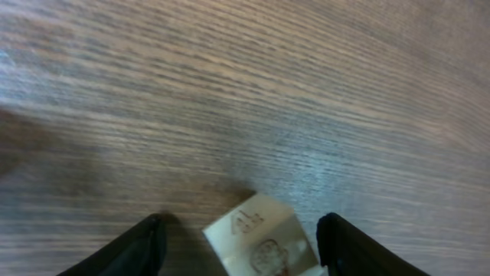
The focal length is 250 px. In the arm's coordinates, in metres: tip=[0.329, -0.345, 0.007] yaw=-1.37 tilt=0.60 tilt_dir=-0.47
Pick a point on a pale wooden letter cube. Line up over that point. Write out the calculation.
Pale wooden letter cube: pixel (260, 241)
Going straight down, the gripper lands at: (243, 226)
Gap right in the image ≈ 0.003 m
Gap up in the image ≈ -0.003 m
Image right, in the arm's axes = (cos(yaw), sin(yaw)) = (cos(-1.37), sin(-1.37)) = (0.199, -0.980)
Image up, in the arm's axes = (-sin(yaw), cos(yaw)) = (0.980, 0.199)
Move = gap right × image right + gap up × image up = 0.003 × (0.199, -0.980) + (-0.003) × (0.980, 0.199) = (-0.002, -0.004) m
Target = tip + move = (0.329, -0.345) + (-0.002, -0.004) = (0.327, -0.349) m
Distance to move = √((-0.002)² + (-0.004)²) = 0.004 m
Already lined up (within 0.02 m)? 0.004 < 0.02, so yes
